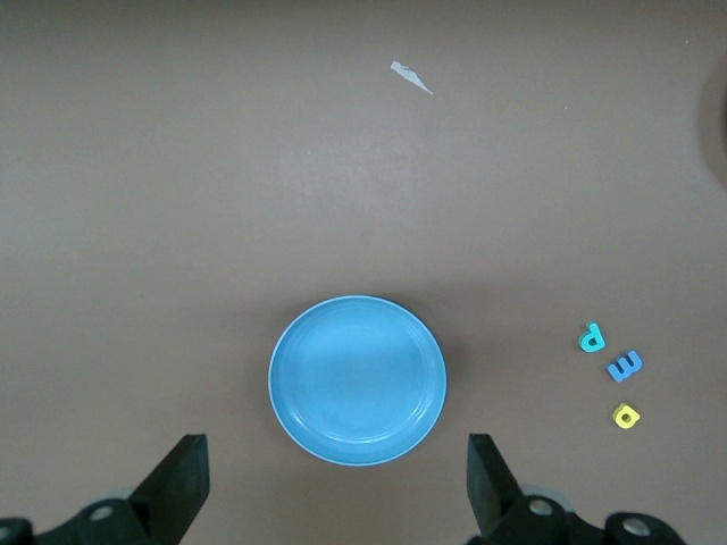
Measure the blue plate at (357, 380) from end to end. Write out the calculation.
Real size ≈ 19.6 cm
Endpoints: (269, 380), (445, 380)
Size in the image = 445 − 269 = 176 px
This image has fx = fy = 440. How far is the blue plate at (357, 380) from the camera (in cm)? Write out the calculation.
Distance = focal length × real size ÷ size in the image = 440 × 19.6 ÷ 176 = 49.0 cm
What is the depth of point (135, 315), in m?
0.506
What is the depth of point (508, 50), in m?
0.466
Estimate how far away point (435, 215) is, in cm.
48.8
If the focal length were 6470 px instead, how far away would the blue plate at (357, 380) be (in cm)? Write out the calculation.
Distance = focal length × real size ÷ size in the image = 6470 × 19.6 ÷ 176 = 720.5 cm
